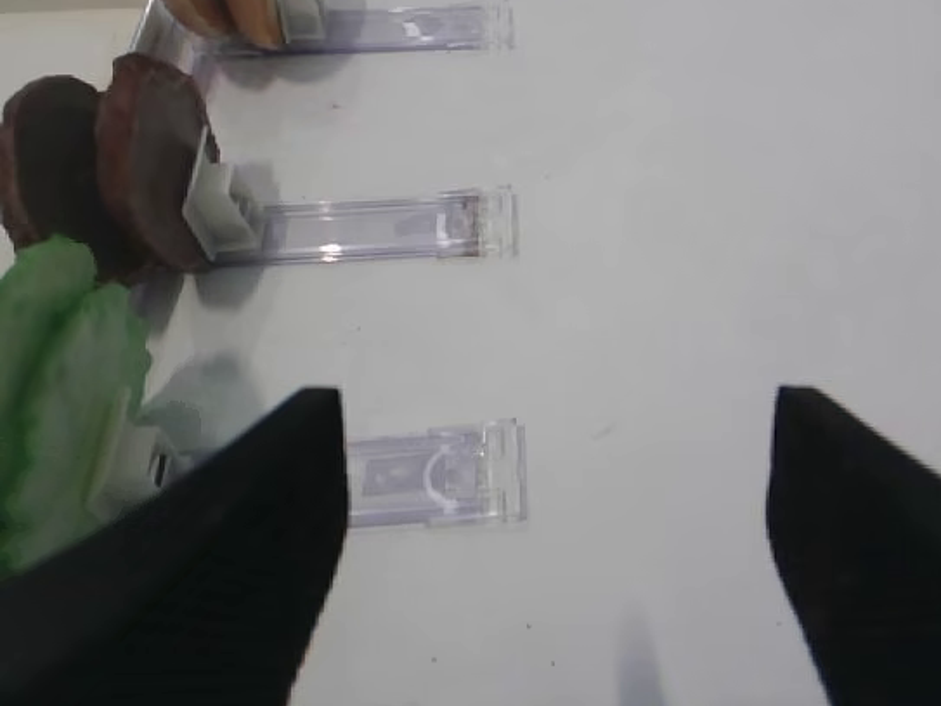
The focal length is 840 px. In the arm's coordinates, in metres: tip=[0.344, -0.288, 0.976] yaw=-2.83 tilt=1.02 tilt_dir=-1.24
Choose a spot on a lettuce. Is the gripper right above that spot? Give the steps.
Lettuce: pixel (61, 380)
Going straight down, the gripper lands at: (571, 688)
Error right in the picture ≈ -0.126 m
Error up in the picture ≈ 0.052 m
Picture right, in the arm's axes = (cos(yaw), sin(yaw)) = (cos(-2.83), sin(-2.83)) = (-0.952, -0.307)
Picture up, in the arm's axes = (-sin(yaw), cos(yaw)) = (0.307, -0.952)
Move = error right × picture right + error up × picture up = -0.126 × (-0.952, -0.307) + 0.052 × (0.307, -0.952) = (0.136, -0.011) m
Target = tip + move = (0.344, -0.288) + (0.136, -0.011) = (0.480, -0.299) m
Distance to move = √(0.136² + (-0.011)²) = 0.136 m
Lined up (within 0.02 m)? 0.136 ≥ 0.02, so no
